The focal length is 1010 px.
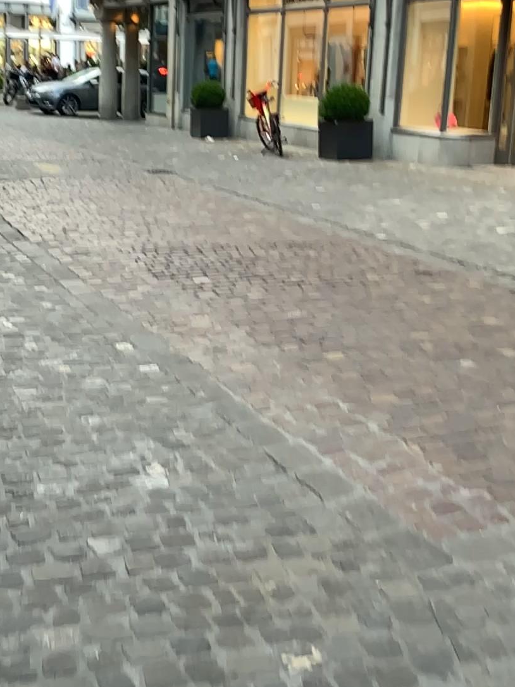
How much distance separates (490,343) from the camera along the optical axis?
192 inches

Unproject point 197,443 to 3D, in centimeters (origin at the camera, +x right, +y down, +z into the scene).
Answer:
(-22, 36, 364)

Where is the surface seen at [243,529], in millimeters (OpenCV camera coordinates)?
(-40, 539, 2966)

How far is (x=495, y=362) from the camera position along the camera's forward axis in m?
4.60

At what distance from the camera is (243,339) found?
195 inches

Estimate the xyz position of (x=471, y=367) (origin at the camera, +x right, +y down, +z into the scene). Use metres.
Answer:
(0.95, 0.11, 4.53)

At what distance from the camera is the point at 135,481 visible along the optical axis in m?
3.27

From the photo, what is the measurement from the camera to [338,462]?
11.5ft

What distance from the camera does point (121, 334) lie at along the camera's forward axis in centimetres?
494

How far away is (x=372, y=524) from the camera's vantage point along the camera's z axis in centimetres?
304

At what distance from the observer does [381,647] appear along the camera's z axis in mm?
2377

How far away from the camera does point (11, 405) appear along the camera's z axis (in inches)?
153
